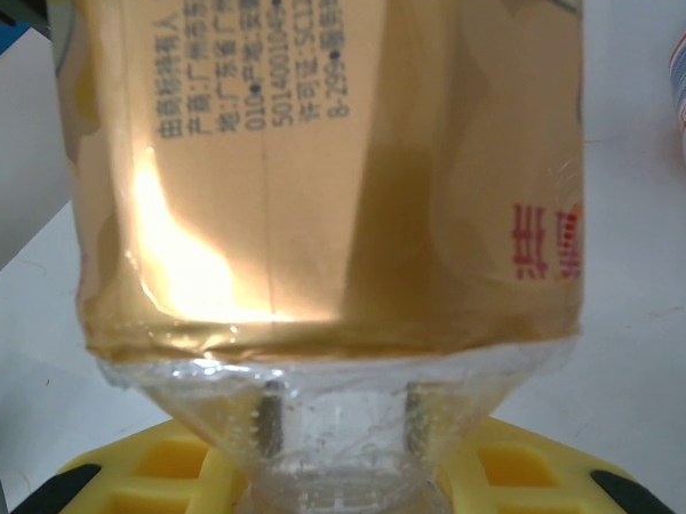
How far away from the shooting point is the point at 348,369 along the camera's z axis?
53 millimetres

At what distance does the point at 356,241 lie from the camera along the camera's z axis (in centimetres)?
5.2

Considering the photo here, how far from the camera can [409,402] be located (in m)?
0.056

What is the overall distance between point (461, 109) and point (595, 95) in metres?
0.283

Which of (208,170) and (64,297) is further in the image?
(64,297)

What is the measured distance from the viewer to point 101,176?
2.29 inches

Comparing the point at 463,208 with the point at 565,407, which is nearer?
the point at 463,208

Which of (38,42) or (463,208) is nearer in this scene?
(463,208)

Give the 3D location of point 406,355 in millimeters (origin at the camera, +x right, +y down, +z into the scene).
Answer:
(8, 12, 54)

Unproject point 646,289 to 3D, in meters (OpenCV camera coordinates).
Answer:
(0.143, 0.015, 0.212)

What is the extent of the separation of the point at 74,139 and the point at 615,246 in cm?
24.3

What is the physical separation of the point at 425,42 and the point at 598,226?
0.224 m

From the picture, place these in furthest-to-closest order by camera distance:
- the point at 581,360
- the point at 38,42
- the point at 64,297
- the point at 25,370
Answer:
the point at 38,42, the point at 64,297, the point at 25,370, the point at 581,360

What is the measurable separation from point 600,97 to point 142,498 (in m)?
0.320

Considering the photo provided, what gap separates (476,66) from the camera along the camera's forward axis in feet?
0.182

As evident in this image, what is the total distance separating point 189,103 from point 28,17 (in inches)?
2.64

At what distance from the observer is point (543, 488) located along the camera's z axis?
0.059 meters

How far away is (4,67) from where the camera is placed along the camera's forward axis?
49.2cm

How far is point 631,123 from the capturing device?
262 mm

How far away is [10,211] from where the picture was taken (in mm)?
551

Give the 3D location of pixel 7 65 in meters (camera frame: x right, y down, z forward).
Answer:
(-0.375, -0.214, 0.493)

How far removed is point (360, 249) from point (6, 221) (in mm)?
655

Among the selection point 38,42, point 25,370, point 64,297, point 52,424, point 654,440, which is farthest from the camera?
point 38,42
